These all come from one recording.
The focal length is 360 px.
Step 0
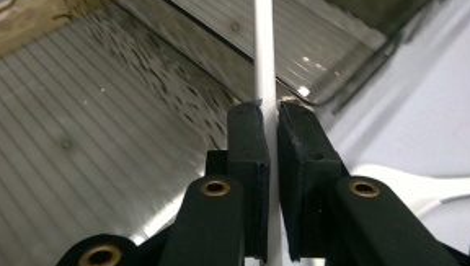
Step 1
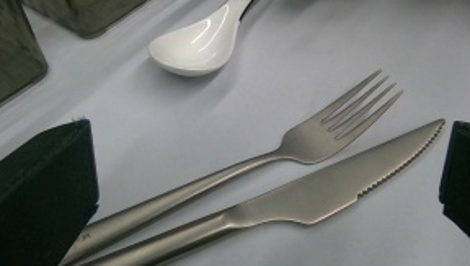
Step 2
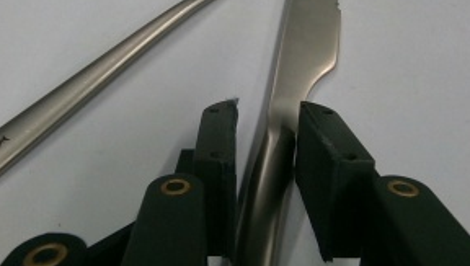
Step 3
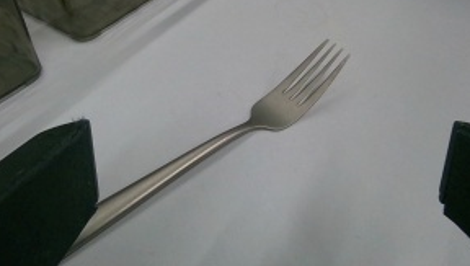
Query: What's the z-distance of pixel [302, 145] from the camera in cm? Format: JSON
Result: {"result_cm": 18.6}
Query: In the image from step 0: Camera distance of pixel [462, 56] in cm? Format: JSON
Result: {"result_cm": 32.8}
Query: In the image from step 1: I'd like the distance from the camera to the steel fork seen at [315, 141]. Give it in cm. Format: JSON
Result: {"result_cm": 18.3}
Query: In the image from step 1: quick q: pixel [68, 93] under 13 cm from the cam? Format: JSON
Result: {"result": false}
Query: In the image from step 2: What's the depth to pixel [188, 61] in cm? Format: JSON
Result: {"result_cm": 12.6}
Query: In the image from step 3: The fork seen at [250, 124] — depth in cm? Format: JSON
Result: {"result_cm": 19.1}
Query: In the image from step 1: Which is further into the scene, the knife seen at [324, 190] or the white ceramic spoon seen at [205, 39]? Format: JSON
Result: {"result": "white ceramic spoon"}
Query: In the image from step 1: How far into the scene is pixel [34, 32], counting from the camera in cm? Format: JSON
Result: {"result_cm": 22.5}
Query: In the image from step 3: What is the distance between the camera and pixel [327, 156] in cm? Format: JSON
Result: {"result_cm": 18.4}
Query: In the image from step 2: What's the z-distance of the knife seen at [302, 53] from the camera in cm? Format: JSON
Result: {"result_cm": 12.6}
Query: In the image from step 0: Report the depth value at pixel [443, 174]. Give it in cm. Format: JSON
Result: {"result_cm": 26.5}
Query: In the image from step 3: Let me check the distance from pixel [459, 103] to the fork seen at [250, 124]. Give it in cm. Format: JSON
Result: {"result_cm": 13.4}
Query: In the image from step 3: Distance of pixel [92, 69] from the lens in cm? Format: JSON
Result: {"result_cm": 20.8}
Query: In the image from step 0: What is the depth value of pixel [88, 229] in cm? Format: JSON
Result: {"result_cm": 22.9}
